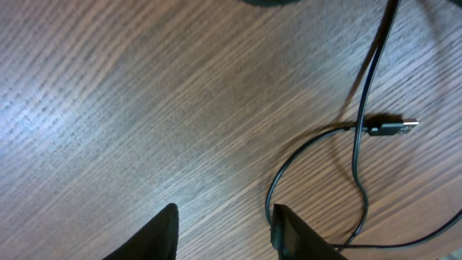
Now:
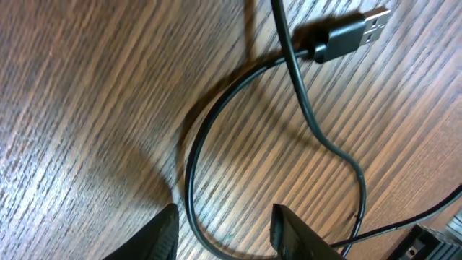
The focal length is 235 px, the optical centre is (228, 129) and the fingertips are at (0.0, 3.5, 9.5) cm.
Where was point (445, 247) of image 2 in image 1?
out of view
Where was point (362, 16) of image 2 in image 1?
[402, 121]
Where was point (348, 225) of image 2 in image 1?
[345, 236]
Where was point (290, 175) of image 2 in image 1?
[324, 190]
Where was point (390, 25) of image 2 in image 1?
[417, 127]
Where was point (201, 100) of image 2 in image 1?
[303, 135]
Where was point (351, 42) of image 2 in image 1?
[392, 131]
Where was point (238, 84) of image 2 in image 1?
[326, 132]
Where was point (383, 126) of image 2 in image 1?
[392, 181]
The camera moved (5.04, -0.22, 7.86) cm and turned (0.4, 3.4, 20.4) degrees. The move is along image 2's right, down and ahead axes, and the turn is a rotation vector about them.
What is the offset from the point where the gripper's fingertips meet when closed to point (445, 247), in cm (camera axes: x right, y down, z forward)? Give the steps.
In image 1: out of view, so can't triangulate
Estimated depth ≈ 20.0 cm
Right of the camera = (x − centre x) × depth / focal length = (445 − 228) × 20.0 / 235 = 18.5 cm
Down from the camera = (y − centre y) × depth / focal length = (247 − 129) × 20.0 / 235 = 10.0 cm
From the fingertips = (right, down, depth) − fingertips = (18.5, 10.0, 20.0) − (0.0, 3.5, 9.5) = (18.5, 6.5, 10.5) cm
Between the fingers? no
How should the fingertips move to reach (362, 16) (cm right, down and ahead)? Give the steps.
In image 1: (402, 121)
Lens distortion: small
Corrected for the turn = (402, 121) rotated by (-0.4, -3.4, -20.4) degrees = (369, 68)
Shift in y = 68 − 16 = 52 px
Pixels from centre = 68 − 129 = -61 px
Depth = (focal length × move down − pixels from centre × move ahead) / shift = (235 × (-0.22) − (-61) × 7.86) / 52 = (-51.7 − (-479.46)) / 52 = 427.76 / 52 = 8.2 cm
Right of the camera = (x − centre x) × depth / focal length = (362 − 228) × 8.2 / 235 = 4.7 cm
Down from the camera = (y − centre y) × depth / focal length = (16 − 129) × 8.2 / 235 = -3.9 cm
From the fingertips = (right, down, depth) − fingertips = (4.7, -3.9, 8.2) − (0.0, 3.5, 9.5) = (4.7, -7.4, -1.3) cm
Between the fingers? no
